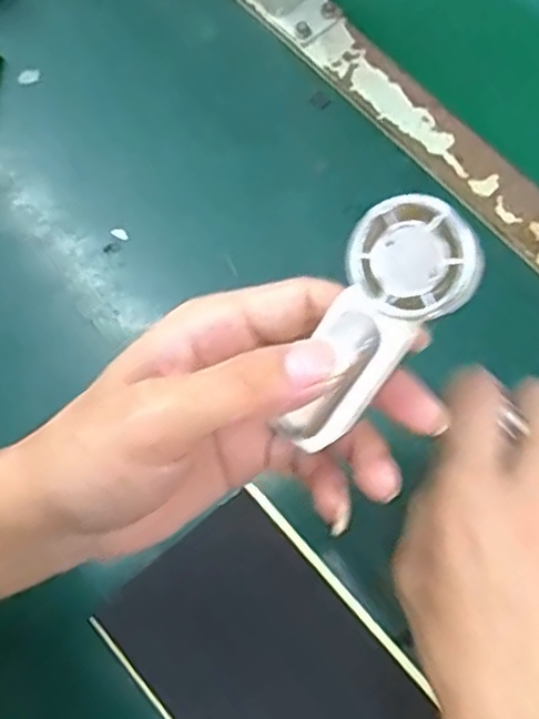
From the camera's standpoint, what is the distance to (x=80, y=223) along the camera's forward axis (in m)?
0.516

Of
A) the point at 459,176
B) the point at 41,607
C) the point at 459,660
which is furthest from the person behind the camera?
the point at 459,176

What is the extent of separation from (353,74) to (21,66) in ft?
0.778

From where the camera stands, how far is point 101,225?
512 millimetres

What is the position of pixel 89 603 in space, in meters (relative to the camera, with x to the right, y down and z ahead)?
(-0.095, 0.131, 0.425)

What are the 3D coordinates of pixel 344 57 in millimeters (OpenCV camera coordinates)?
(52, -203, 531)

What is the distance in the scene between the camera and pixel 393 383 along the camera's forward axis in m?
0.292

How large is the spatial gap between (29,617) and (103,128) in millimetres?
316

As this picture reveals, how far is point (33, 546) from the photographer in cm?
30.2

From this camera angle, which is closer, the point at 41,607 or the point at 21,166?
the point at 41,607

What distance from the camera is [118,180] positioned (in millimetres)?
526

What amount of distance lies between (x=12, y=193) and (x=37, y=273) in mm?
62

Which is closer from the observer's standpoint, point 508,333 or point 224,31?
point 508,333

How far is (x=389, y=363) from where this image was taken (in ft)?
0.870

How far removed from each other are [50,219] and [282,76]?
0.590 feet

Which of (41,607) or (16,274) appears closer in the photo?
(41,607)

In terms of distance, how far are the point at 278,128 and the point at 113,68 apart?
5.10 inches

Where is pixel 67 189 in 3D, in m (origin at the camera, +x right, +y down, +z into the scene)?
(-0.130, -0.110, 0.529)

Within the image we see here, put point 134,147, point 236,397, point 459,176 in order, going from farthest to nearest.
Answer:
point 134,147 > point 459,176 > point 236,397

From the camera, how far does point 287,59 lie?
21.12 inches

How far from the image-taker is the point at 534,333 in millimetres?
438

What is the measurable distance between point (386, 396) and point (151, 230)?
0.863 ft

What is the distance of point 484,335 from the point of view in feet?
1.425
